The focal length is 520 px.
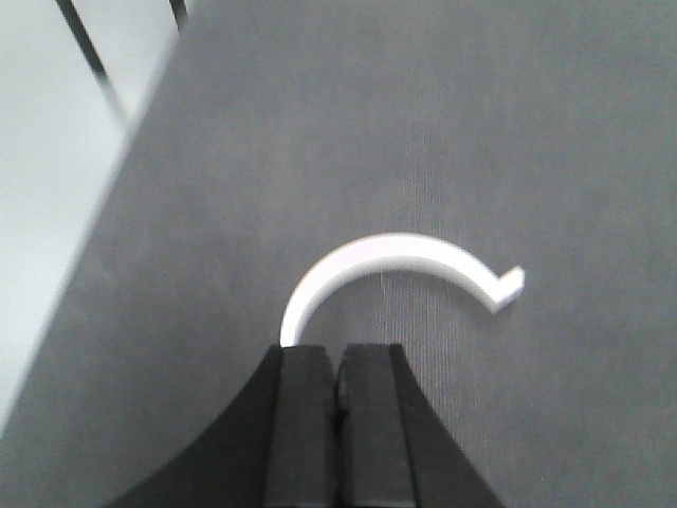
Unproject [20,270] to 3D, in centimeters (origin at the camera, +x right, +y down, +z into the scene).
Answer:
(-63.9, 8.2, 109.6)

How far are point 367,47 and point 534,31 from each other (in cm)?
17.9

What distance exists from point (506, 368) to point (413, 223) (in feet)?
0.427

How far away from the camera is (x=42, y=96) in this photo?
1412 millimetres

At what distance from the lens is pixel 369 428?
8.6 cm

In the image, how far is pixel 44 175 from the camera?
1.274 meters

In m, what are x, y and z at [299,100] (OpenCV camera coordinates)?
(-0.027, -0.128, 0.509)

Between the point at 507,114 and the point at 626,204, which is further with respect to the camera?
the point at 507,114

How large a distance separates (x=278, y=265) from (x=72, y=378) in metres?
0.163

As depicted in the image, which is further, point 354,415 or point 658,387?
point 658,387

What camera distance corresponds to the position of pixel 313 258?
0.406 metres

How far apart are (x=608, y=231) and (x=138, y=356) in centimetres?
36.8

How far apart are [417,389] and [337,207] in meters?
0.338

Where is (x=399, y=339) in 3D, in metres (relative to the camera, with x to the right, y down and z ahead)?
(0.050, 0.076, 0.364)

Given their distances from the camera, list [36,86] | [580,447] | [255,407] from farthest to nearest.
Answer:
1. [36,86]
2. [580,447]
3. [255,407]

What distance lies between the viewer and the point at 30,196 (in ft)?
4.004

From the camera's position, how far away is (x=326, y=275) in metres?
0.377

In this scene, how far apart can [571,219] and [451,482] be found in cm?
39.4

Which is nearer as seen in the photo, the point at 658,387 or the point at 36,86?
the point at 658,387

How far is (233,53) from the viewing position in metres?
0.556

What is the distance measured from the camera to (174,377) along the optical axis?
0.357m

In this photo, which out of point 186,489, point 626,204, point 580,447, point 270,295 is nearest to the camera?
point 186,489

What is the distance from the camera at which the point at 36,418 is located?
0.351 metres
